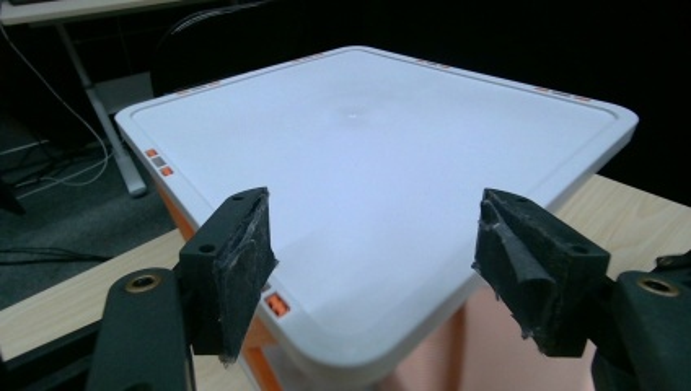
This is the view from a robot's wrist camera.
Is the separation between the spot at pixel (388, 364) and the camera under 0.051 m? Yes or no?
no
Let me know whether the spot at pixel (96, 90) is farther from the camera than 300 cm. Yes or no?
no
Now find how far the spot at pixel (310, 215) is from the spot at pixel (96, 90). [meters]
1.833
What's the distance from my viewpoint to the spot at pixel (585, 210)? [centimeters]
40.6
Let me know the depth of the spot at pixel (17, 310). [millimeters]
330
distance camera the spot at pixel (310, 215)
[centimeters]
15.7
